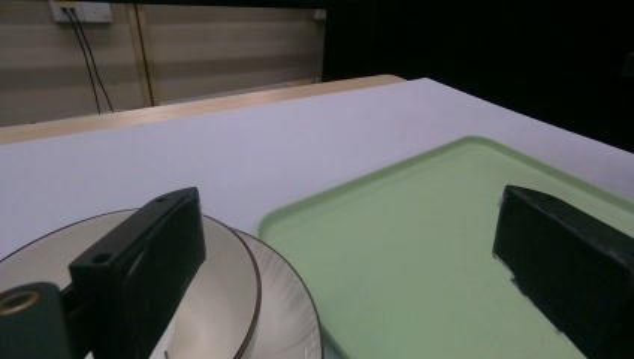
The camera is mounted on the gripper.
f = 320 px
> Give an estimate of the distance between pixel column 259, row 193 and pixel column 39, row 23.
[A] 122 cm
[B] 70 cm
[A] 122 cm
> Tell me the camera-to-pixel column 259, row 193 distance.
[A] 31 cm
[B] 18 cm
[A] 31 cm
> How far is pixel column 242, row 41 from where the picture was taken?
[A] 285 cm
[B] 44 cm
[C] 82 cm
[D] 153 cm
[D] 153 cm
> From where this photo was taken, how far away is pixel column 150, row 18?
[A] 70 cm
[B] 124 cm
[B] 124 cm
